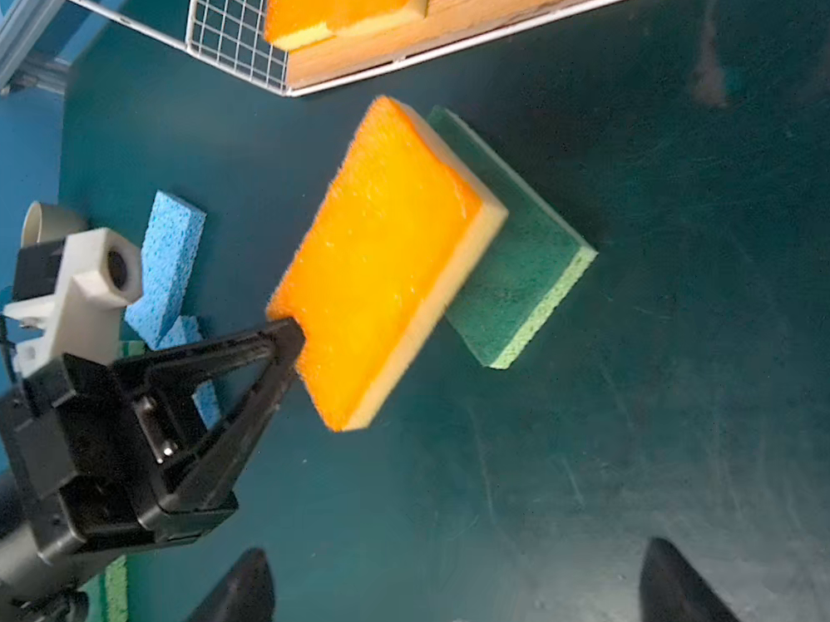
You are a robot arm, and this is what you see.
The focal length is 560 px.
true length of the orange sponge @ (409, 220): 0.11 meters
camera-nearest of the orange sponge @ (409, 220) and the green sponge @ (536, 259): the orange sponge
